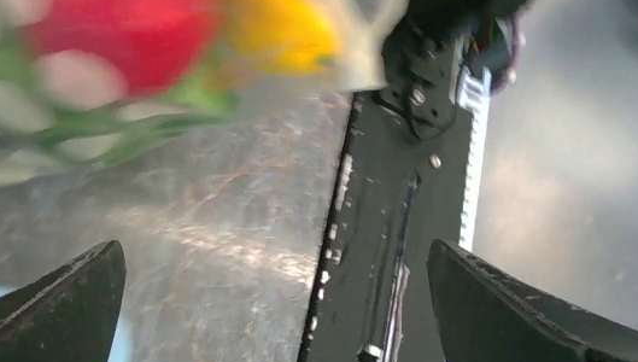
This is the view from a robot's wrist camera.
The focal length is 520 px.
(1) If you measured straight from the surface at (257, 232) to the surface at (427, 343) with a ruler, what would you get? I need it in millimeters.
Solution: 155
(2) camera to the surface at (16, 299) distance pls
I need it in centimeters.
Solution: 9.5
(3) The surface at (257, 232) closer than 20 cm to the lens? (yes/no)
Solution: No.
